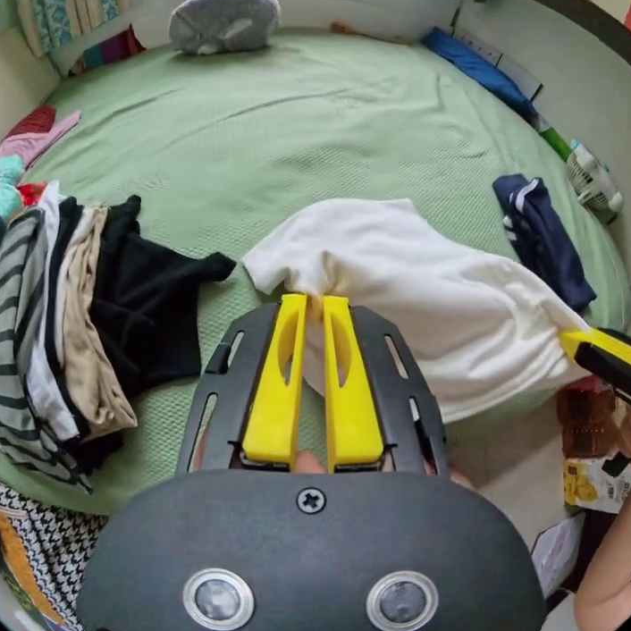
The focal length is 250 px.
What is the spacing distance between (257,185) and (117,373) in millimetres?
354

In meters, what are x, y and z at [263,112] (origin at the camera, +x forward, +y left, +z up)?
(0.454, 0.120, 0.465)

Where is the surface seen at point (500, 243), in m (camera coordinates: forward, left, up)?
(0.396, -0.360, 0.138)

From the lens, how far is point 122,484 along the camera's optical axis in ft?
0.826

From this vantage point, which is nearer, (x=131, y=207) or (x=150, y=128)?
(x=131, y=207)

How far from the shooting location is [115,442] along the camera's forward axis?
0.849 feet

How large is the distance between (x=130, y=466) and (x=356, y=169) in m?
0.617

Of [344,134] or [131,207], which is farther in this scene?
[344,134]

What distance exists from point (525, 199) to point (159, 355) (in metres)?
0.686

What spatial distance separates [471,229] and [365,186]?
21.5cm

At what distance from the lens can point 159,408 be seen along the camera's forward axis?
28.7 centimetres

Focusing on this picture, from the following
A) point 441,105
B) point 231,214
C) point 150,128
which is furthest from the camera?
point 441,105

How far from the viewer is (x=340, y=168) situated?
414 mm

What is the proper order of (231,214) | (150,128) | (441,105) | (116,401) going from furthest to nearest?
1. (441,105)
2. (150,128)
3. (231,214)
4. (116,401)

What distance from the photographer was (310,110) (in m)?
0.470

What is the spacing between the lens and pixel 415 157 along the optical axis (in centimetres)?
44.8

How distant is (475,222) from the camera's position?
15.85 inches

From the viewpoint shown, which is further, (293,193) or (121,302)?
(293,193)

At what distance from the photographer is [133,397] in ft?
0.928

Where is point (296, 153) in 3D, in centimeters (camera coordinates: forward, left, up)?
(40.9, 3.6, 30.2)

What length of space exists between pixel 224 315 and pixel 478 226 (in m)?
0.471

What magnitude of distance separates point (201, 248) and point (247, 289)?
0.096m

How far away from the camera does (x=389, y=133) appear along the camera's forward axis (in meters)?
0.461
